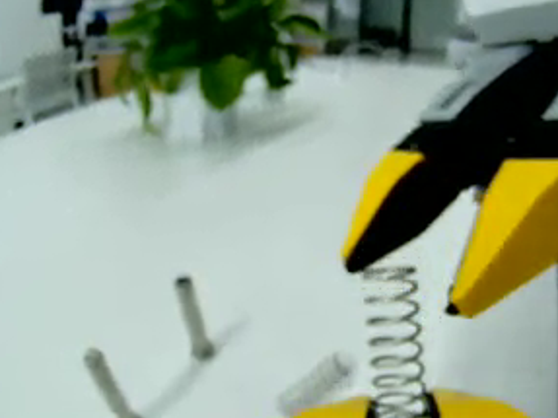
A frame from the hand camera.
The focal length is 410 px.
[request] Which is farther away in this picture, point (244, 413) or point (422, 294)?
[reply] point (422, 294)
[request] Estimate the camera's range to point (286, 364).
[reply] 245 millimeters
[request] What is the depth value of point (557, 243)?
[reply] 95 millimeters
